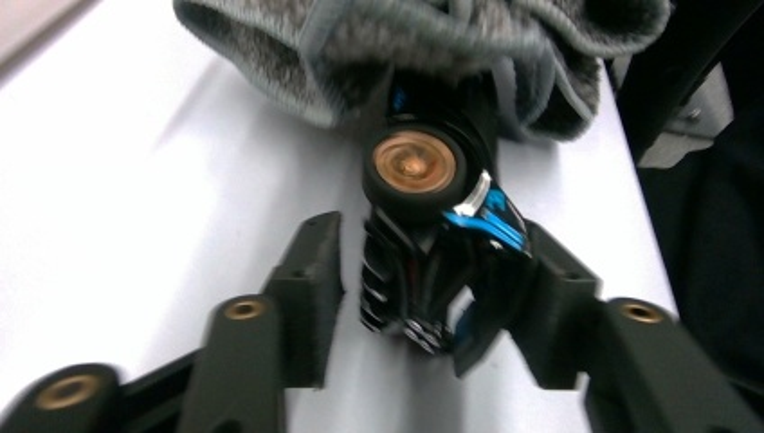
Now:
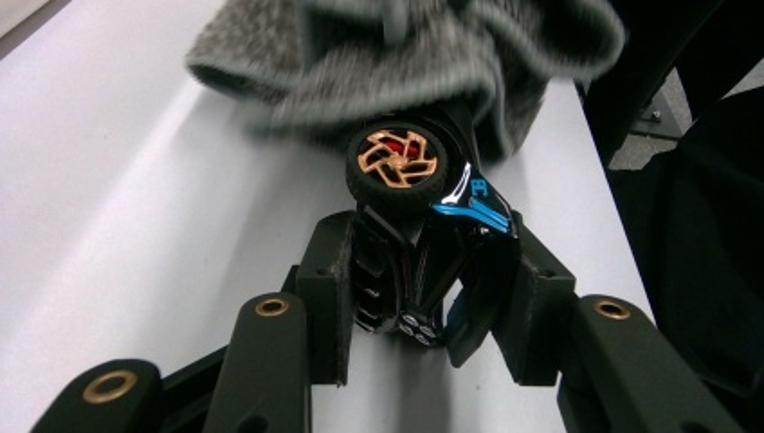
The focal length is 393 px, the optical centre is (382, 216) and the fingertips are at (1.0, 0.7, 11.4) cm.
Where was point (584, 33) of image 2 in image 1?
[625, 9]
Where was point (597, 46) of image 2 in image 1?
[638, 22]
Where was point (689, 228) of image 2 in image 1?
[720, 228]
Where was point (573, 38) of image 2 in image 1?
[612, 19]
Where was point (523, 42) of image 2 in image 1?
[567, 25]
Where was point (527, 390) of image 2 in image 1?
[548, 394]
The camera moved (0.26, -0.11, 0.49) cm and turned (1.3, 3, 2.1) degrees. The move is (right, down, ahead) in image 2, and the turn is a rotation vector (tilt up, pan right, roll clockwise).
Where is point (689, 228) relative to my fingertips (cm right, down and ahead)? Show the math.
In image 1: (720, 228)
Lens distortion: small
With the camera's turn undone = (720, 228) rotated by (-1.3, -3, -2.1) degrees = (686, 225)
Shift in x = 686 - 689 = -3 px, too small to triangulate
Depth ≈ 25.2 cm
Right of the camera ≈ 20.0 cm
Down from the camera ≈ 0.7 cm
From the fingertips = (right, down, depth) - fingertips = (20.0, 0.7, 25.2) - (1.0, 0.7, 11.4) = (19.0, 0.0, 13.8) cm
Would the fingertips close on that exact spot? no
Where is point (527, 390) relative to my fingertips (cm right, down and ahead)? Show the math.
In image 1: (548, 394)
Lens distortion: small
With the camera's turn undone = (548, 394) rotated by (-1.3, -3, -2.1) degrees = (532, 395)
Shift in x = 532 - 527 = 5 px, too small to triangulate
Depth ≈ 12.2 cm
Right of the camera = (x - centre x) × depth / focal length = (527 - 382) × 12.2 / 393 = 4.5 cm
Down from the camera = (y - centre y) × depth / focal length = (390 - 216) × 12.2 / 393 = 5.4 cm
From the fingertips = (right, down, depth) - fingertips = (4.5, 5.4, 12.2) - (1.0, 0.7, 11.4) = (3.5, 4.7, 0.8) cm
Would the fingertips close on that exact spot? no
